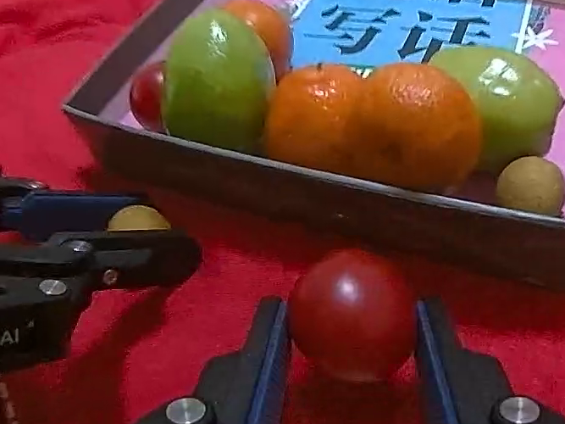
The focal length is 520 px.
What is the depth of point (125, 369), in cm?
15.2
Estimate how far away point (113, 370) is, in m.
0.15
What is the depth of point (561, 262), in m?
0.13
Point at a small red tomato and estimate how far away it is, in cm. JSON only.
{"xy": [353, 309], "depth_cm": 11.0}
